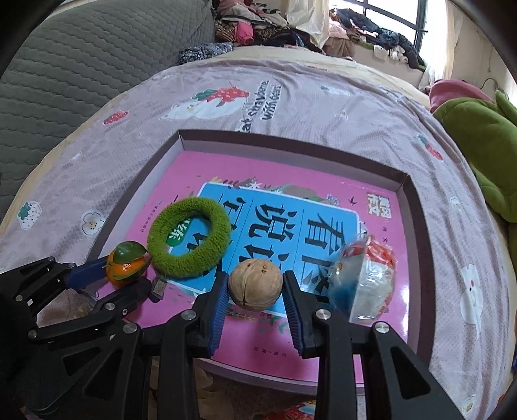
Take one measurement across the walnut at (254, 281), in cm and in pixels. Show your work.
True size ≈ 3.1 cm
Edges: (250, 310), (259, 258)
Apparent size = sqrt((259 - 250)^2 + (310 - 258)^2) = 53 px
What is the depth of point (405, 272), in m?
0.147
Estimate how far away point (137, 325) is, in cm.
6.4
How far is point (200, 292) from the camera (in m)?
0.147
